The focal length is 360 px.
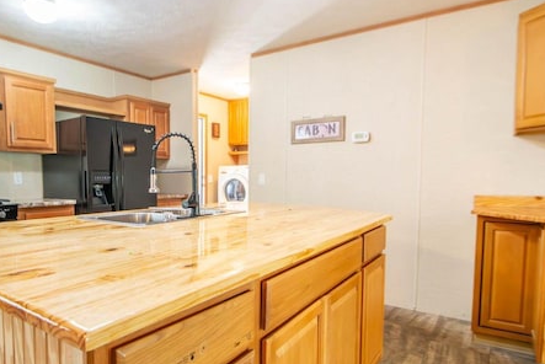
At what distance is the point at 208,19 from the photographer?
305 cm

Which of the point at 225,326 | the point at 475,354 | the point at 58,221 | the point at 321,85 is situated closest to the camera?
the point at 225,326

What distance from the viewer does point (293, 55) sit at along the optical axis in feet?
12.1

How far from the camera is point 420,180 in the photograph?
3.15m

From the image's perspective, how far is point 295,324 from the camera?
106 centimetres

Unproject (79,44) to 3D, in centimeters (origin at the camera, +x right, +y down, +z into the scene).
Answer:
(-191, -136, 338)

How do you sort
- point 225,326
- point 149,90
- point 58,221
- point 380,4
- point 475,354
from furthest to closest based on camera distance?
point 149,90 > point 380,4 > point 475,354 > point 58,221 > point 225,326

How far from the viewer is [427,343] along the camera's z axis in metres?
2.52

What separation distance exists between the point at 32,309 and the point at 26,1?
2.80 meters

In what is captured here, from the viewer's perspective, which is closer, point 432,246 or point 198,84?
point 432,246

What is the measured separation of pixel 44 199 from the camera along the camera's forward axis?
3324 millimetres

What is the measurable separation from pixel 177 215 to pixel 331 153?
202cm

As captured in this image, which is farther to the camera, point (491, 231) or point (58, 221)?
point (491, 231)

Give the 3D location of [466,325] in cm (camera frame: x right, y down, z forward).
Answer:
(144, 109, 290)

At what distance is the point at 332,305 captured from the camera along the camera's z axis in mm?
1329

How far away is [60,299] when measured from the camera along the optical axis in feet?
1.76

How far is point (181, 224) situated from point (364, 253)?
0.83 metres

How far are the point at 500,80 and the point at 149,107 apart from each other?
344 cm

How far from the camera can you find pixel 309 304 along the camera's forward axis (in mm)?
1154

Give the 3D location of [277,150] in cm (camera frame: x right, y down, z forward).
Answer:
(3, -32, 379)

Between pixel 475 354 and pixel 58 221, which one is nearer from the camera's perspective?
pixel 58 221

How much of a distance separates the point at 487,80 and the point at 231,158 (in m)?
4.21

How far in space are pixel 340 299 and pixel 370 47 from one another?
8.50 feet
